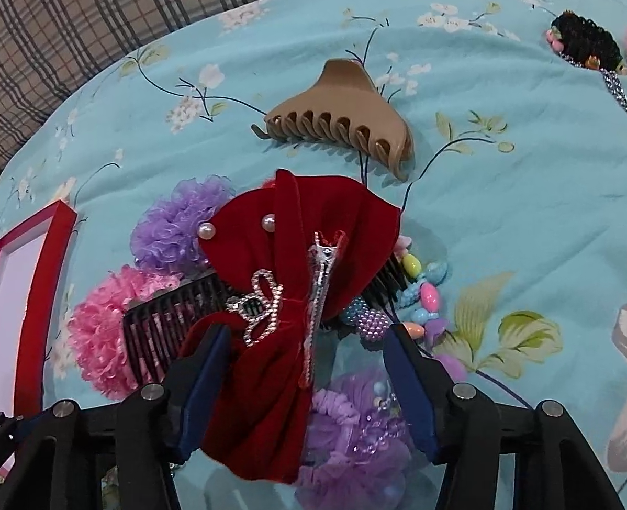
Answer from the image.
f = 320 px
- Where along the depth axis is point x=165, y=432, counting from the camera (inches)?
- It's roughly 2.5 in from the lens.
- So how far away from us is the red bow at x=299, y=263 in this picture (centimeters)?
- 11.6 cm from the camera.
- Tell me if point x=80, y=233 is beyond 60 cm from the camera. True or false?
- false
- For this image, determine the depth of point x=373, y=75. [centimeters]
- 20.5 cm or so.
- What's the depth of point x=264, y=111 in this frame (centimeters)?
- Close to 24.0 cm.
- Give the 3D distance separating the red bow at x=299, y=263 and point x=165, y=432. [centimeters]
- Looks like 7.3 cm.
